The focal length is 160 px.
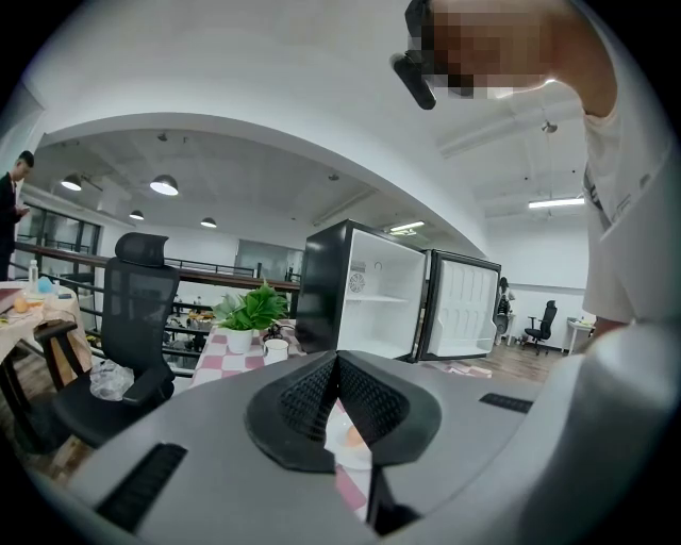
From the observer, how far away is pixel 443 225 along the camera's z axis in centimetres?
237.2

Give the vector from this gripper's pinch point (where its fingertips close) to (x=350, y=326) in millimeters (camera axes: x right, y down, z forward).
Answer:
(53, 178, 583)

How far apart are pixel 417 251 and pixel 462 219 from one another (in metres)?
3.075

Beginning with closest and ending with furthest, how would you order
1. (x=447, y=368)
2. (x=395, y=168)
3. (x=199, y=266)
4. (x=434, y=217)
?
(x=447, y=368), (x=395, y=168), (x=434, y=217), (x=199, y=266)

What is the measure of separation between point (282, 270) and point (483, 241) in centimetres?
625.7

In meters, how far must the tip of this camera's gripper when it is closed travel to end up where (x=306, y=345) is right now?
0.515

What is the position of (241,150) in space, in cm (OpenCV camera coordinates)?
(-160.4, -207.8, 206.9)

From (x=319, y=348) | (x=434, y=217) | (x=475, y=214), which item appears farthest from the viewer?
(x=475, y=214)

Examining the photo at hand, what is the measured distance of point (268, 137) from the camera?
1.023 meters

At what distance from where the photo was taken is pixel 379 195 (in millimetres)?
3467

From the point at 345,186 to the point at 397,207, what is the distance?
1582 mm

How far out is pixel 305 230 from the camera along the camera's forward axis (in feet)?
17.981

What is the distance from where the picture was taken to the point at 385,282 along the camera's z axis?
762mm

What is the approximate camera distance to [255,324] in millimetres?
494

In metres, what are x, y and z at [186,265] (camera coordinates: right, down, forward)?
(-4.866, -0.282, 4.106)

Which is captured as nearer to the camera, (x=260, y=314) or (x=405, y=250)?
(x=260, y=314)

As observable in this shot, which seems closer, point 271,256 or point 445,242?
point 445,242

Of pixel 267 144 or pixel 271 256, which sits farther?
pixel 271 256

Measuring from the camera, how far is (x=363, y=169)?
1403 mm

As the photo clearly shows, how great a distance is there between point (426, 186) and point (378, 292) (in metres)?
2.033

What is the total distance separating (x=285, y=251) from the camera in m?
5.547

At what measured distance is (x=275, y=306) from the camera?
1.750ft

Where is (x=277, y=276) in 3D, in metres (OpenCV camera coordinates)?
(-2.118, 0.072, 5.532)

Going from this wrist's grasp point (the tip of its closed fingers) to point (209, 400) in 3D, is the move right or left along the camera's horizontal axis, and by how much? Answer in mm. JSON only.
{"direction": "left", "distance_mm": 60}

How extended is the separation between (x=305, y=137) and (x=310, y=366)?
1555 millimetres

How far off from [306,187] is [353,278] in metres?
3.342

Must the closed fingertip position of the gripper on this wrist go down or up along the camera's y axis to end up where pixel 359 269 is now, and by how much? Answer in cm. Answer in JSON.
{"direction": "up", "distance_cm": 7.3}
